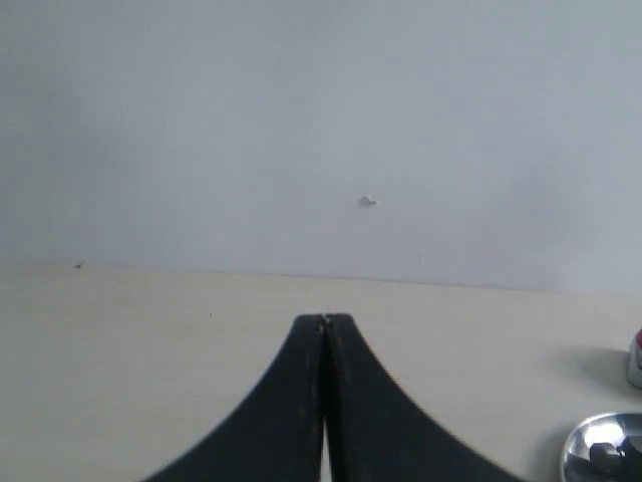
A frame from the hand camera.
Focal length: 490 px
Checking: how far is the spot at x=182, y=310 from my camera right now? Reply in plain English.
It's roughly 60.8 centimeters from the lens.
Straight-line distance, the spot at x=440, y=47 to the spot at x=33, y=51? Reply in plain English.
~48.7 centimeters
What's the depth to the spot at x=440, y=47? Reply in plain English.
It's 61.5 centimeters away.
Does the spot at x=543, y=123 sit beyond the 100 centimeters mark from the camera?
no
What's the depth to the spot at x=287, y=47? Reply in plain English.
Close to 60.6 centimeters.
